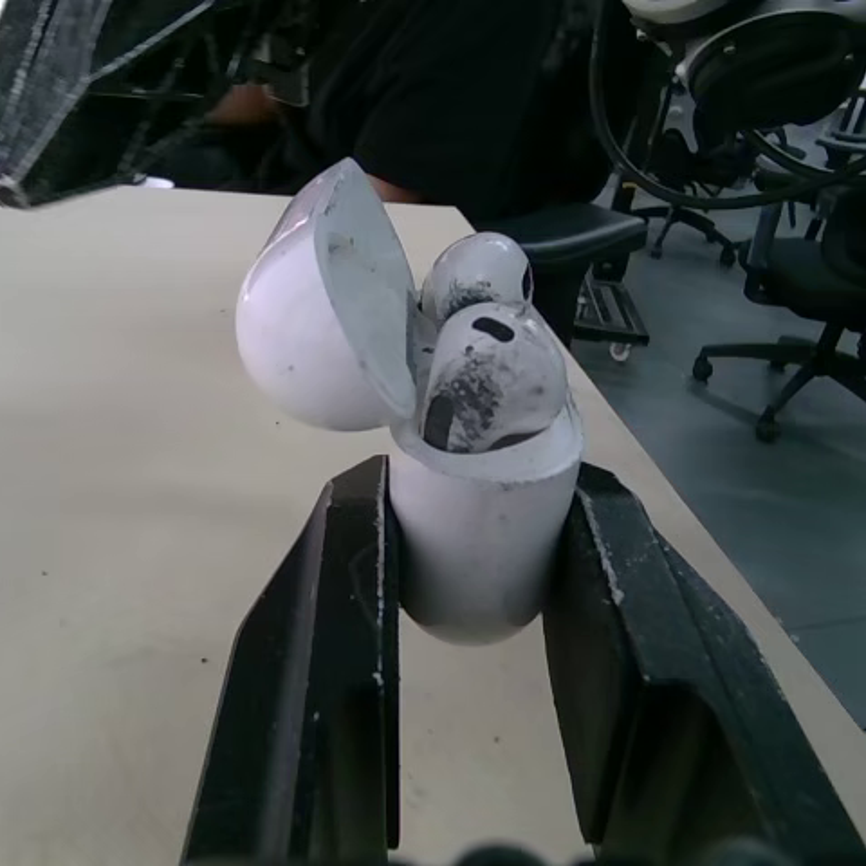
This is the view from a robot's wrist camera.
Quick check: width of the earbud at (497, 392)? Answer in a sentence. I'd put it at 0.5 in.
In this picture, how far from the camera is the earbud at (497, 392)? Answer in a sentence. It's about 2.6 in away.
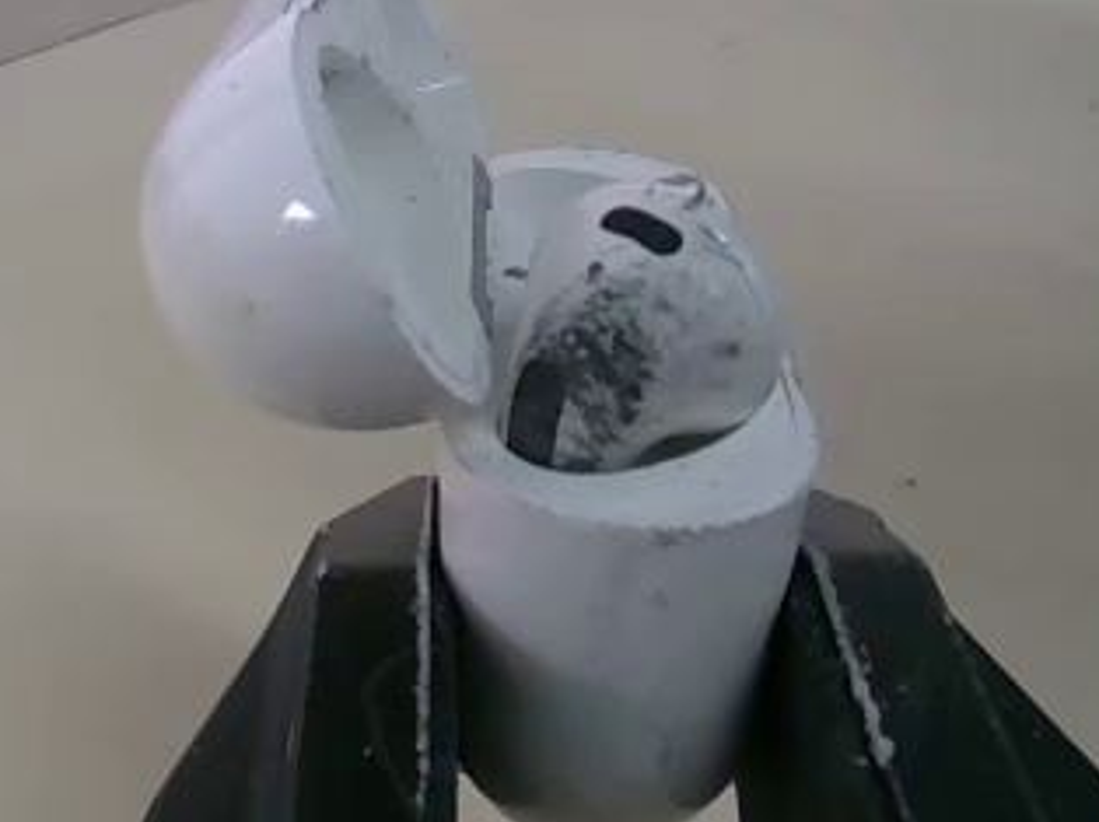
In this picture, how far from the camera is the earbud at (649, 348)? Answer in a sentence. It's about 2.7 in away.
